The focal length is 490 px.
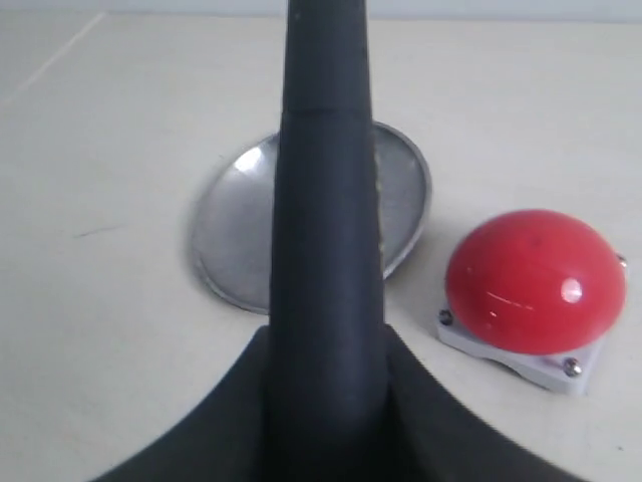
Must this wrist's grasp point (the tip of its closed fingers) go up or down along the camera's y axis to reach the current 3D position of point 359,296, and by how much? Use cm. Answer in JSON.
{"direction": "up", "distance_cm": 2.1}

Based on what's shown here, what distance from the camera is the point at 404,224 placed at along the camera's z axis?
1.181 feet

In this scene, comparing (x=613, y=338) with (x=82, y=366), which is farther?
(x=82, y=366)

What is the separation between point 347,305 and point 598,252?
8.67 inches

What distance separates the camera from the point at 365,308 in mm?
84

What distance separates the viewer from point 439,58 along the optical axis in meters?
0.479

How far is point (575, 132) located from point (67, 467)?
17.29 inches

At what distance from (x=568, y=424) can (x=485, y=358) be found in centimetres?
5.3

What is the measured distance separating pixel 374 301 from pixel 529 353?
203 mm

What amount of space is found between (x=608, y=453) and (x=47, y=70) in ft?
2.695

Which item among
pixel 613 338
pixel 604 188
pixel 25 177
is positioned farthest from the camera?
pixel 25 177

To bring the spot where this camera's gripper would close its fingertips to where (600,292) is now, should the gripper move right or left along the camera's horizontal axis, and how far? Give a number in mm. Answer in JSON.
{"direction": "right", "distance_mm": 138}

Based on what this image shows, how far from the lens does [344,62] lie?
0.099 m

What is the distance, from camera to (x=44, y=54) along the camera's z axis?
788 millimetres

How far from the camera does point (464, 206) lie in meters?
0.368

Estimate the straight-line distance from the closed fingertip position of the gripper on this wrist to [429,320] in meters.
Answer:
0.217

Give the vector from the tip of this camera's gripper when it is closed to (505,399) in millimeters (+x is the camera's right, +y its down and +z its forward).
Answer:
(103, 67, 162)

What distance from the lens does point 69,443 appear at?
0.355 m

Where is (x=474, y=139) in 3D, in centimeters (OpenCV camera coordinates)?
(12.7, -6.7, 40.4)

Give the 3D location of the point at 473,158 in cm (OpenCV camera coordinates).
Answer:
(12.2, -5.0, 39.2)

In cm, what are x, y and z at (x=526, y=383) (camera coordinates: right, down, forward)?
(11.7, 9.1, 28.3)

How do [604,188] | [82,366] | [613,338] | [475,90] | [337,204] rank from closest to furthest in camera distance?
[337,204] → [613,338] → [604,188] → [82,366] → [475,90]

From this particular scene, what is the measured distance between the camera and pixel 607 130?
1.218 ft

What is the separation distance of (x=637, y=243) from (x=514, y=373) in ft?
0.380

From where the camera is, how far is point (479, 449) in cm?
6.7

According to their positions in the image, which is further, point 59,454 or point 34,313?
point 34,313

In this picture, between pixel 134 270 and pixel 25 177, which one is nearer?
pixel 134 270
